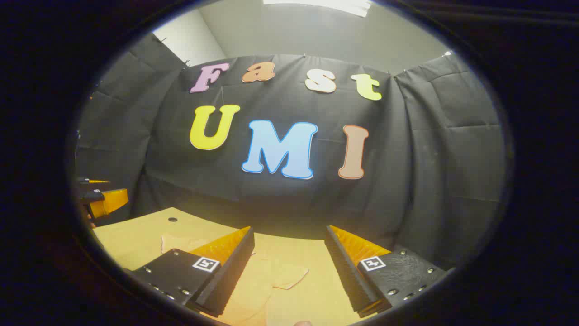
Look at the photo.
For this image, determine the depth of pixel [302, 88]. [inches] 29.1 in
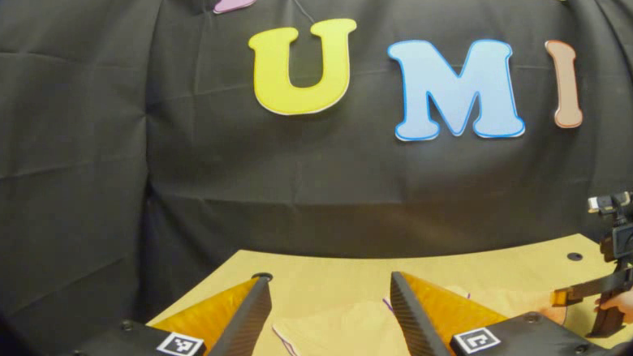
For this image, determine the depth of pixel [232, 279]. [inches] 25.8 in
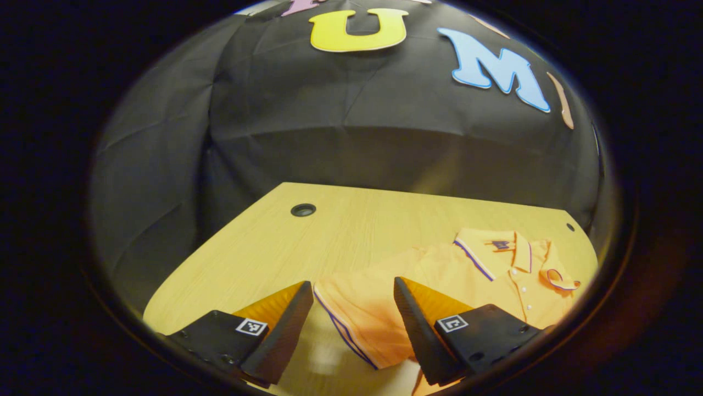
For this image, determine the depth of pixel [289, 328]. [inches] 2.9 in
